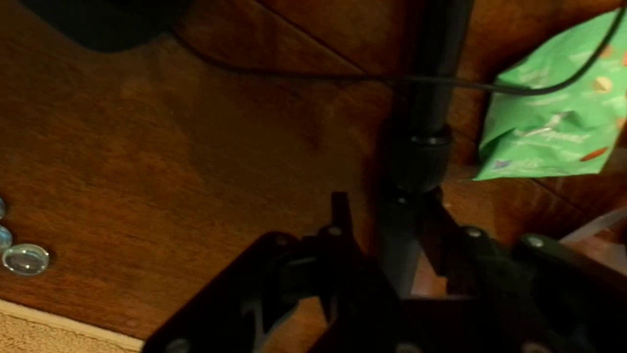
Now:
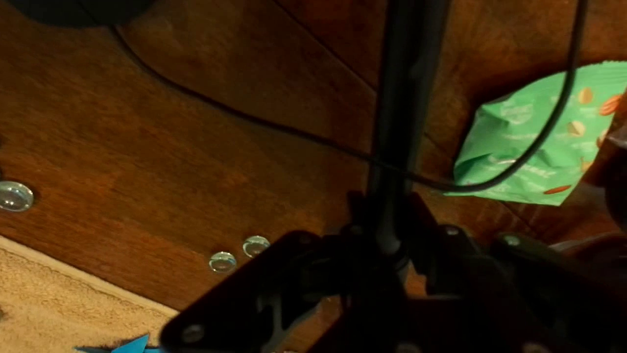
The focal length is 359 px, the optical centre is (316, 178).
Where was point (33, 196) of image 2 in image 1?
[48, 256]
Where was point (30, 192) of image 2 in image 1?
[45, 252]
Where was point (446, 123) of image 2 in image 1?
[461, 105]
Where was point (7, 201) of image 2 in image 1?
[22, 265]
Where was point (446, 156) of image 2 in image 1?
[468, 140]
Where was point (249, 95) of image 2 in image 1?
[254, 110]
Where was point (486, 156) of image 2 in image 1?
[511, 130]
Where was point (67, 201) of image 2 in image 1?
[83, 256]
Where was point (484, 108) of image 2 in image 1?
[500, 77]
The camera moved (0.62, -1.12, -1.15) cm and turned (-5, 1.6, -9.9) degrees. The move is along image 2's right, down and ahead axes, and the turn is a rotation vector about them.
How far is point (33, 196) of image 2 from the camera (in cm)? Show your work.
Match in image 1: (48, 256)
Lens distortion: small
With the camera's turn undone = (48, 256) rotated by (5, -1.6, 9.9) degrees = (28, 177)
Parallax in y = 177 - 196 = -19 px
Pixels from centre = 177 - 178 = -1 px
Depth = (focal length × move down - pixels from centre × move ahead) / parallax = (359 × (-1.12) - (-1) × (-1.15)) / (-19) = (-402.08 - 1.15) / (-19) = -403.23 / (-19) = 21.2 cm
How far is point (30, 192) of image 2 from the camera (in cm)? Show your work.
Match in image 1: (45, 252)
Lens distortion: small
With the camera's turn undone = (45, 252) rotated by (5, -1.6, 9.9) degrees = (25, 172)
Parallax in y = 172 - 192 = -20 px
Pixels from centre = 172 - 178 = -6 px
Depth = (focal length × move down - pixels from centre × move ahead) / parallax = (359 × (-1.12) - (-6) × (-1.15)) / (-20) = (-402.08 - 6.9) / (-20) = -408.98 / (-20) = 20.4 cm
